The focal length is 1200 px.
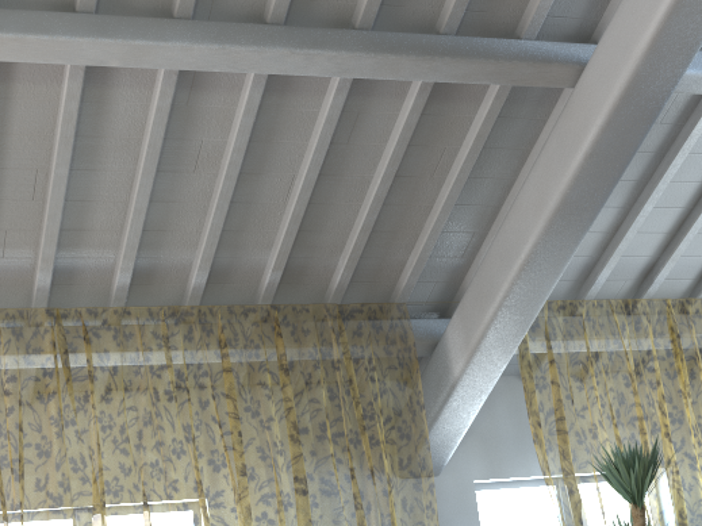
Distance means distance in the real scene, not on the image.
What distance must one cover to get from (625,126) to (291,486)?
275 inches

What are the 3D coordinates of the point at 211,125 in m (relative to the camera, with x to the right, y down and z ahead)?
(-0.67, -0.66, 5.81)

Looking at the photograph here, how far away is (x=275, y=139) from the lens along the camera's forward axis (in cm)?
601

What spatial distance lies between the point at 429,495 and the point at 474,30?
707 cm

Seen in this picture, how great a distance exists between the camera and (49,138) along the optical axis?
5575 millimetres

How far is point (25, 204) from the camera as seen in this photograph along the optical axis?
582cm

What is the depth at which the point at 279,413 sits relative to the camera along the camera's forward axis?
12311 mm

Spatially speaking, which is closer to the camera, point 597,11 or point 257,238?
point 597,11

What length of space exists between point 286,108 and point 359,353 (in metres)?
6.78

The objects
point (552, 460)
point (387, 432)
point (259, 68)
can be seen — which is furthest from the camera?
point (552, 460)

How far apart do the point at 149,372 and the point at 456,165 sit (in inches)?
213

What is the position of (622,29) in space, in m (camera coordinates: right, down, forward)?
(1.20, -1.04, 5.61)

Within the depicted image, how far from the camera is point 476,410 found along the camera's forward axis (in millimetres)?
7291

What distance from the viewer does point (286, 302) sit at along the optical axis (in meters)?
6.95

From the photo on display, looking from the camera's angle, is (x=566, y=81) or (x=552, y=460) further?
(x=552, y=460)

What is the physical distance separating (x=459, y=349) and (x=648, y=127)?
173 cm

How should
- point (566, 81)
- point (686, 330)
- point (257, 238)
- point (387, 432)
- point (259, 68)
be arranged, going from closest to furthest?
point (259, 68) → point (566, 81) → point (257, 238) → point (387, 432) → point (686, 330)

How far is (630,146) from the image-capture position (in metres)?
5.93

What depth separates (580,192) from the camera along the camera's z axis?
6.07m

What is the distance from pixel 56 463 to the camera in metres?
11.5

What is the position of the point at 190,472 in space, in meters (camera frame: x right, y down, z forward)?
(-1.60, 2.09, 11.80)

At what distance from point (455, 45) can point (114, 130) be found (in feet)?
5.36

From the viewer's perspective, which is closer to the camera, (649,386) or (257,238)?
(257,238)
